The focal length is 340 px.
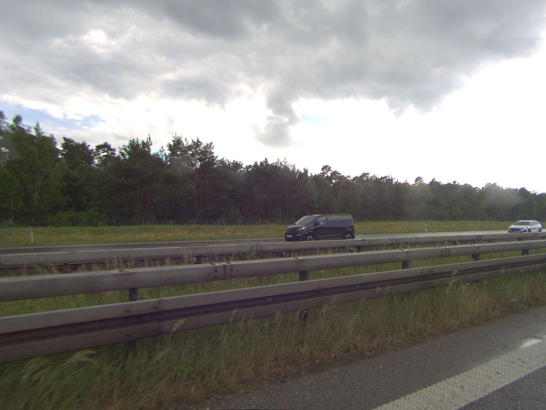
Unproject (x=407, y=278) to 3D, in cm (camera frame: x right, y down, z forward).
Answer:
(187, 100, 480)

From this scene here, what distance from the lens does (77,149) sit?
7671cm

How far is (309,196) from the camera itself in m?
60.5

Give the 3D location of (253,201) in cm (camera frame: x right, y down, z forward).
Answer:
(-337, -62, 5728)

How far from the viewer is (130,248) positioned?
5.13 metres

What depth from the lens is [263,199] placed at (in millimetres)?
56007

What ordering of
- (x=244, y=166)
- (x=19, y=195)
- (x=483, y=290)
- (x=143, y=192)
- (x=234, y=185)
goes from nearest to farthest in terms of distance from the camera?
(x=483, y=290), (x=19, y=195), (x=143, y=192), (x=234, y=185), (x=244, y=166)

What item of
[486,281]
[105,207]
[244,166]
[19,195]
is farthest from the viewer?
[244,166]

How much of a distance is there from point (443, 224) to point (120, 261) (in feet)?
221

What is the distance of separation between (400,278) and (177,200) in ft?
159

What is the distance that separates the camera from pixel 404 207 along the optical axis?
78.1 meters

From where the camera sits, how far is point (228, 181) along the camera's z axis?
5247cm

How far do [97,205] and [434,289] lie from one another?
46921mm

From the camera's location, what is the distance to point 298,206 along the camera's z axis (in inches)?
2393

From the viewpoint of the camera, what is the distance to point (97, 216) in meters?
42.8

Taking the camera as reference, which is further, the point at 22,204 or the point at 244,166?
the point at 244,166

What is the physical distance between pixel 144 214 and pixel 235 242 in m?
43.2

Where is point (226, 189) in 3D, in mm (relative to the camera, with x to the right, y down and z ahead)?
(-8282, -2629, 59138)

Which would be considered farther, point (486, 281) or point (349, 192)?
point (349, 192)

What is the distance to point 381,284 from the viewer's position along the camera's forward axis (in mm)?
4444

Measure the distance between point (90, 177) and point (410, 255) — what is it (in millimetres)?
56541

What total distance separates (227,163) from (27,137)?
2968 cm

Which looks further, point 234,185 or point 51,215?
point 234,185
